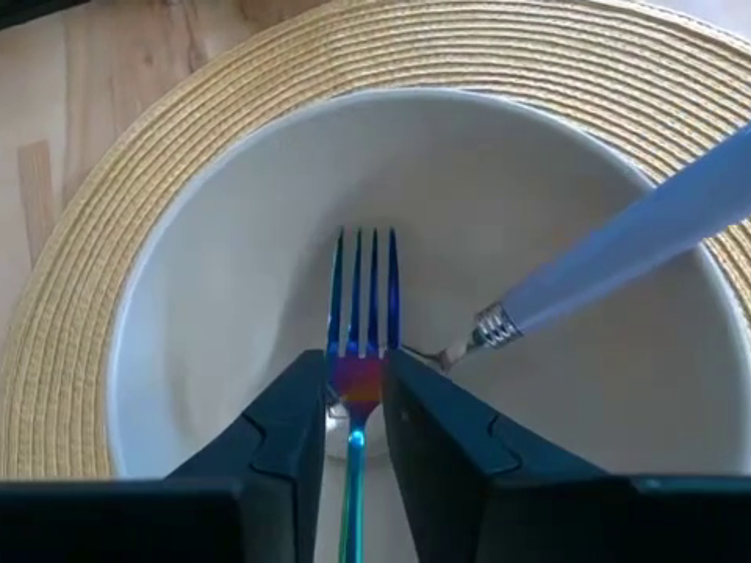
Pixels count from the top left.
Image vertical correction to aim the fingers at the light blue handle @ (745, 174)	up
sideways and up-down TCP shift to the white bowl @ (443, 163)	2.8 cm to the right; 3.6 cm up
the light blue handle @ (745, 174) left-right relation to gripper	right
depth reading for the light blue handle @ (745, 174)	9.2 cm
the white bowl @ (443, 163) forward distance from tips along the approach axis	5.6 cm
